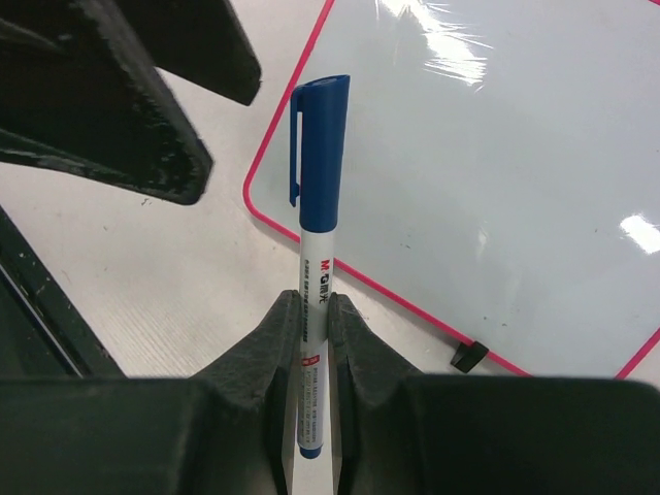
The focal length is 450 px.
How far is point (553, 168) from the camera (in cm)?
32.8
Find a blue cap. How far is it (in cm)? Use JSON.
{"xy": [318, 100], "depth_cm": 11.1}
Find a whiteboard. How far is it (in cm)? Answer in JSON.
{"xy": [552, 180], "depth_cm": 33.0}
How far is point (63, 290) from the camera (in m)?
0.409
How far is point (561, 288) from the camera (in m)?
0.345
